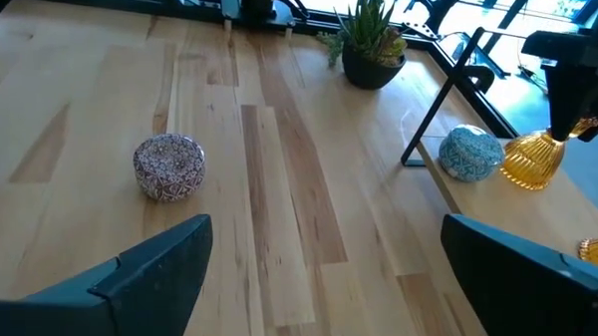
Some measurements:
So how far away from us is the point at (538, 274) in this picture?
6.8 cm
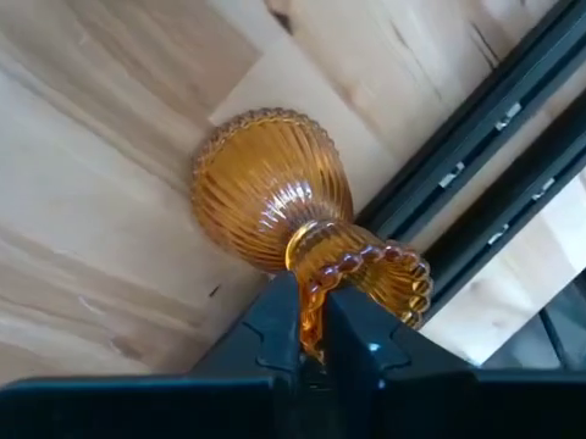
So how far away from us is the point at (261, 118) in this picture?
16.1 cm
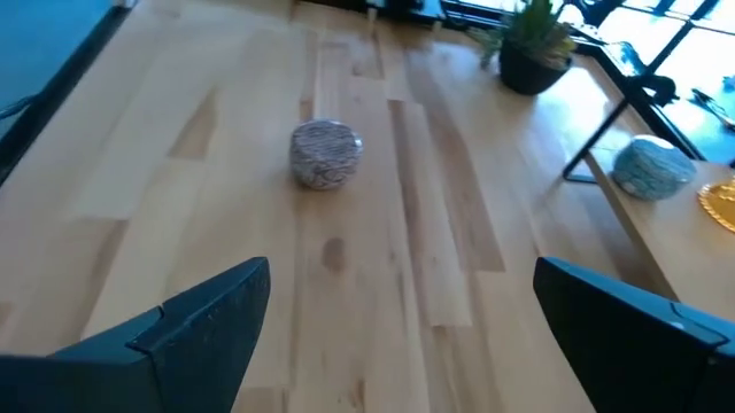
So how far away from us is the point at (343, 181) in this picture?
33.6 cm
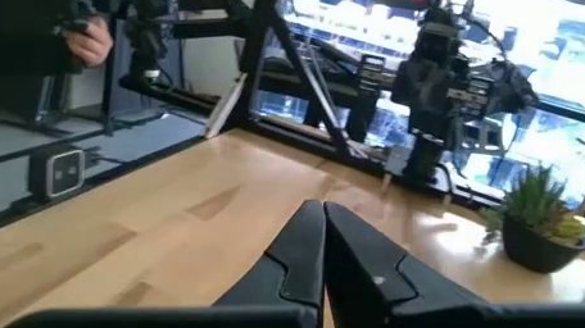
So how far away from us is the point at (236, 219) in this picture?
49.7 cm
